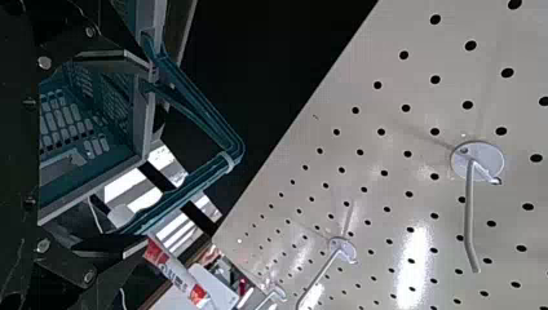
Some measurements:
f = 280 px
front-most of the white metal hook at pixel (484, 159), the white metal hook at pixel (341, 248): the white metal hook at pixel (484, 159)
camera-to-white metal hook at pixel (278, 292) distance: 44 centimeters
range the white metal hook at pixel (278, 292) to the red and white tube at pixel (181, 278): 16 centimeters
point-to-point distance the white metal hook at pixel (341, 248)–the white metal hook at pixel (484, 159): 18 centimeters
